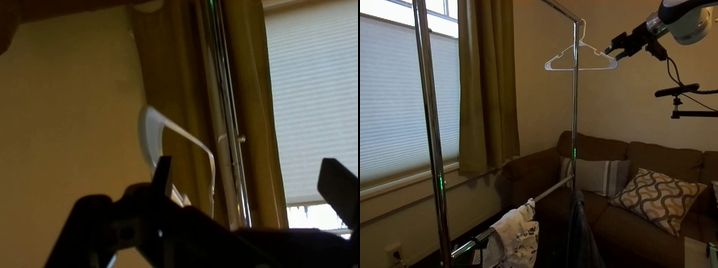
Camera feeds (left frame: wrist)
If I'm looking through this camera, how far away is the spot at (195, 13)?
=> Around 111.5 centimeters
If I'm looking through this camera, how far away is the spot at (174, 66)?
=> Around 112.0 centimeters
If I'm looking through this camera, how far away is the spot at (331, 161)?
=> Around 14.4 centimeters
